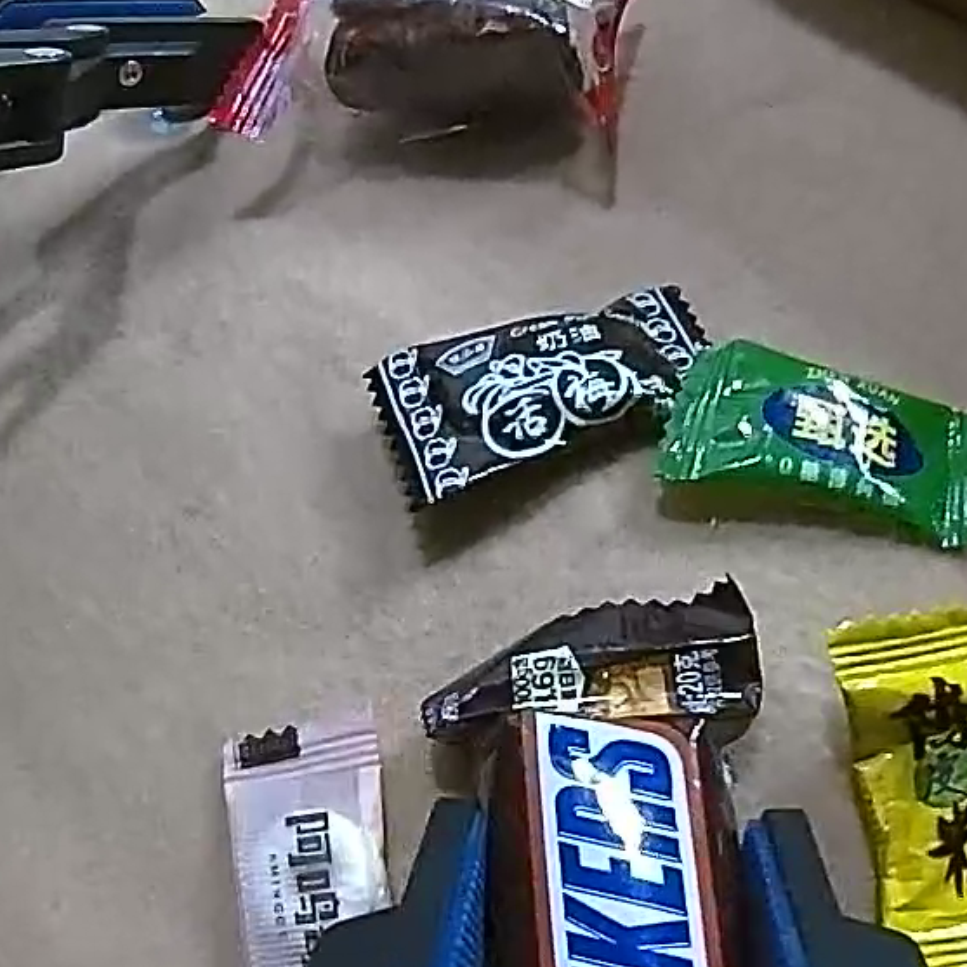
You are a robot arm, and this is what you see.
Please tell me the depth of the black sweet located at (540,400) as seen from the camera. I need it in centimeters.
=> 14.7 centimeters
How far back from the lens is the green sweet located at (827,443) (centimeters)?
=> 14.4 centimeters
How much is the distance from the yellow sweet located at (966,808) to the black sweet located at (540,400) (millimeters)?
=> 78 millimeters
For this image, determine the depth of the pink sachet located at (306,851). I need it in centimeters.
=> 12.8 centimeters
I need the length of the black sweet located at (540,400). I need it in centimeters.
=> 5.1 centimeters
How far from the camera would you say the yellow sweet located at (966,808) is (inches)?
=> 4.6 inches
